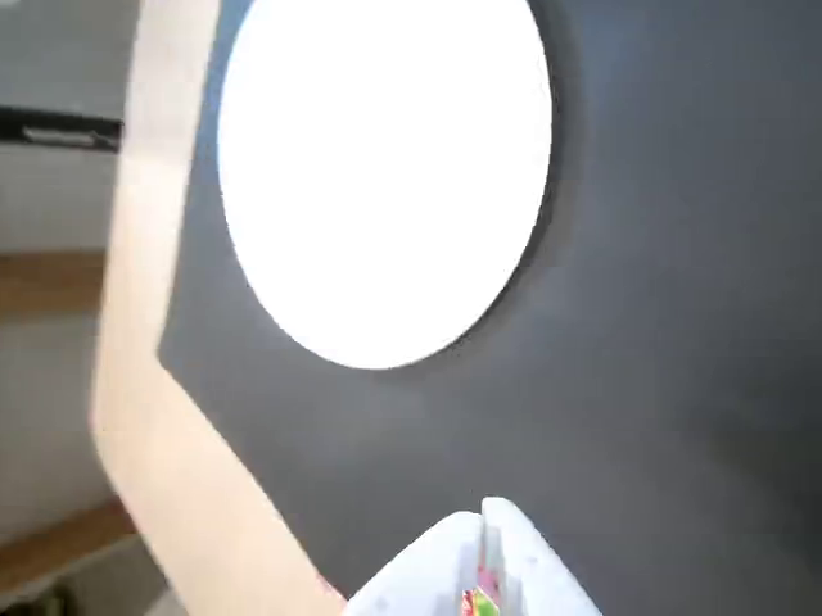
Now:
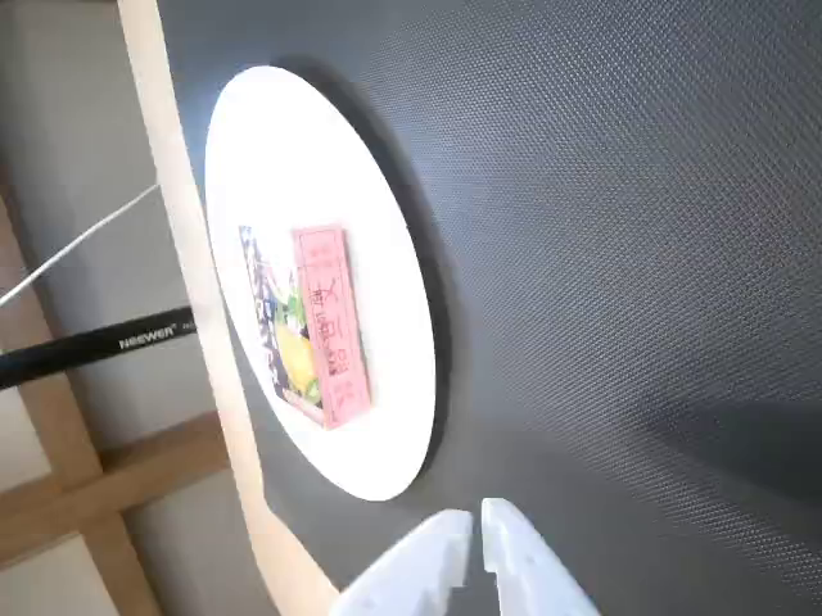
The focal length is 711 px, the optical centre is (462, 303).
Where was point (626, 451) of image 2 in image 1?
[705, 326]
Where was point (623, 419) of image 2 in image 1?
[715, 299]
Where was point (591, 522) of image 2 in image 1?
[641, 383]
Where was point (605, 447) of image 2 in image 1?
[687, 318]
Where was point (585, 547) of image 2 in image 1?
[622, 405]
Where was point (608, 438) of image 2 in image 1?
[693, 311]
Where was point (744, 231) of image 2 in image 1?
out of view
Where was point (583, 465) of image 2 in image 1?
[658, 329]
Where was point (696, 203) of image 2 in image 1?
out of view
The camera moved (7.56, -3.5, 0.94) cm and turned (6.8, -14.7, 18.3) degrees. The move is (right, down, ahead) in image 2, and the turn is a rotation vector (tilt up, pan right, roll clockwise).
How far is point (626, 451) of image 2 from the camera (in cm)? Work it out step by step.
Same point in image 1: (705, 326)
Lens distortion: too large to triangulate
Depth ≈ 15.1 cm
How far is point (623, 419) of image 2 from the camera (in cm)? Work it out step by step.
Same point in image 1: (715, 299)
Lens distortion: too large to triangulate
Depth ≈ 14.8 cm
